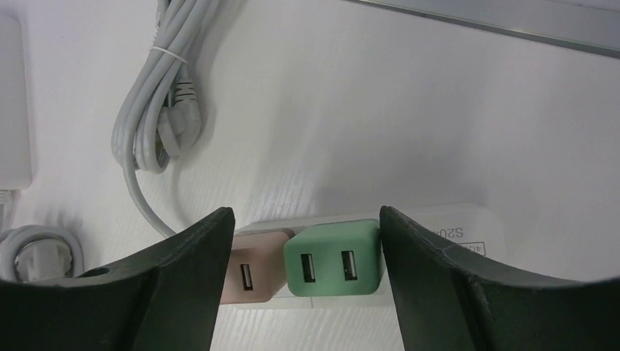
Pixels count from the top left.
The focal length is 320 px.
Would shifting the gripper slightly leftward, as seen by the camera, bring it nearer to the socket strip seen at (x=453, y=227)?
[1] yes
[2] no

2

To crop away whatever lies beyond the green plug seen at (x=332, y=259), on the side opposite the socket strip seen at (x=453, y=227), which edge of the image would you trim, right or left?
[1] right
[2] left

2

